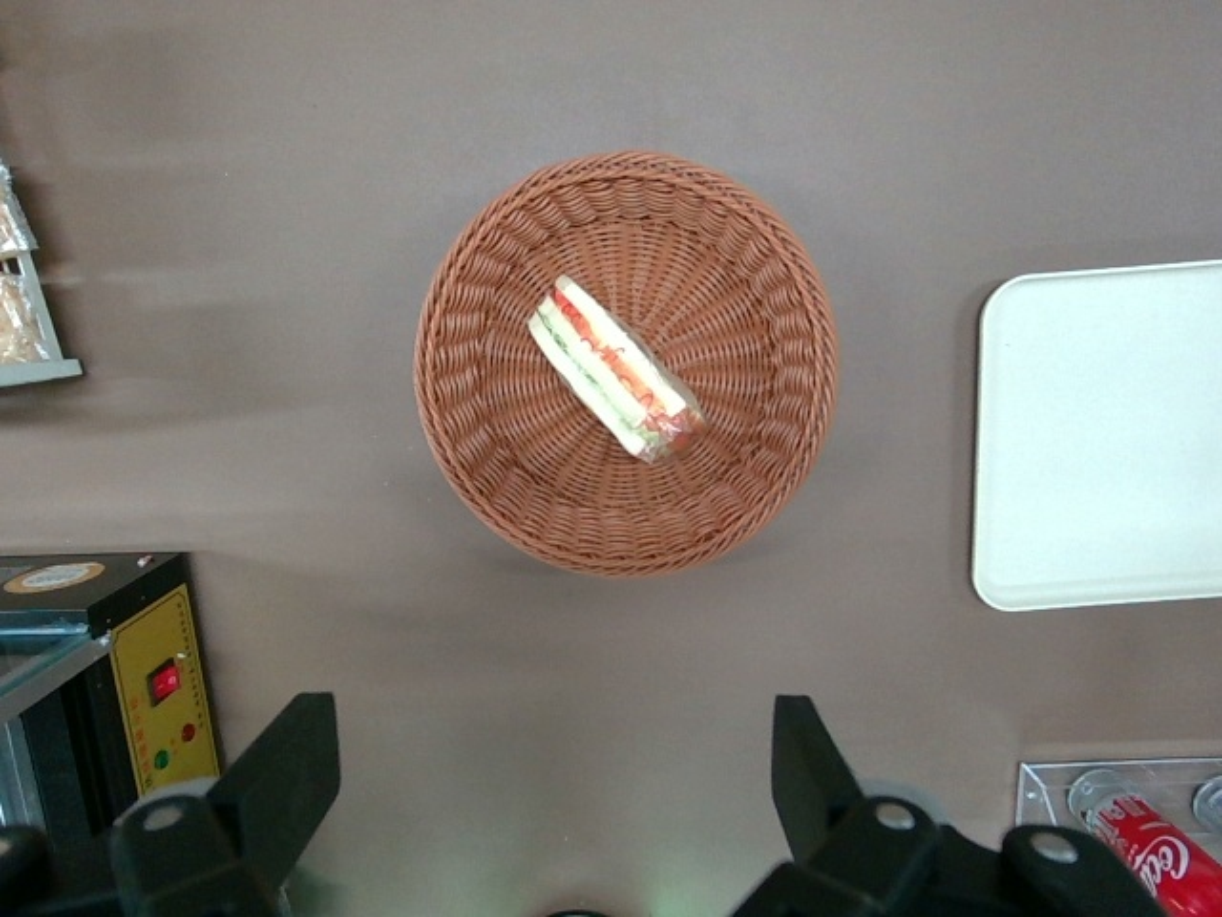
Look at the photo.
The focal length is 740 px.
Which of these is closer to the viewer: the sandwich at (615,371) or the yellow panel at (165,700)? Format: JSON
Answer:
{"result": "sandwich"}
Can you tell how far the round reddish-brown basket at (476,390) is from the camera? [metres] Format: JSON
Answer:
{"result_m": 0.555}
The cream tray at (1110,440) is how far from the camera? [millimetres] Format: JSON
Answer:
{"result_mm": 575}
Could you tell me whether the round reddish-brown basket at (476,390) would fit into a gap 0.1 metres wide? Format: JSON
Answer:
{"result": false}
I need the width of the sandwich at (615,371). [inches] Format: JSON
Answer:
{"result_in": 2.1}
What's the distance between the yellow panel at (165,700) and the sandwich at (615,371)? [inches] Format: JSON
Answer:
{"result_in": 16.8}
